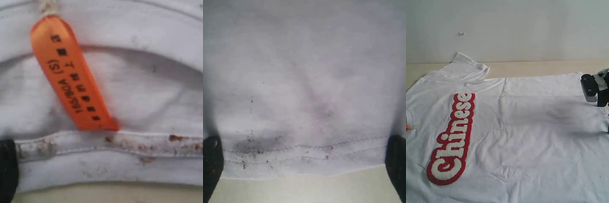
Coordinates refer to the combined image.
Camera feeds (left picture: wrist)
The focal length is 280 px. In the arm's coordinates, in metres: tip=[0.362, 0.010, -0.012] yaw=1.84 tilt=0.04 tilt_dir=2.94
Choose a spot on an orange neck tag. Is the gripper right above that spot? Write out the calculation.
Orange neck tag: at (70, 76)
Where the gripper would land: (131, 161)
Gap right in the image ≈ -0.021 m
Gap up in the image ≈ 0.042 m
Image right, in the arm's axes = (cos(yaw), sin(yaw)) = (cos(1.84), sin(1.84)) = (-0.266, 0.964)
Image up, in the arm's axes = (-sin(yaw), cos(yaw)) = (-0.964, -0.266)
Move = gap right · image right + gap up · image up = -0.021 · (-0.266, 0.964) + 0.042 · (-0.964, -0.266) = (-0.035, -0.031) m
Goal = tip + move = (0.362, 0.010) + (-0.035, -0.031) = (0.327, -0.021) m
Distance to move = √((-0.035)² + (-0.031)²) = 0.047 m
Lined up (within 0.02 m)? 0.047 ≥ 0.02, so no
